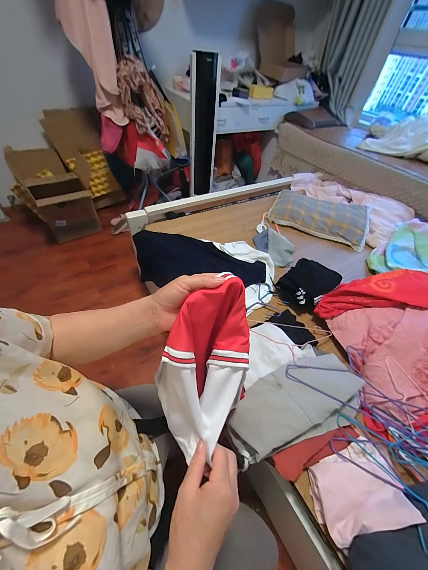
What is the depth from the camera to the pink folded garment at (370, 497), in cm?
49.1
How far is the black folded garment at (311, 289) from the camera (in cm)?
87.6
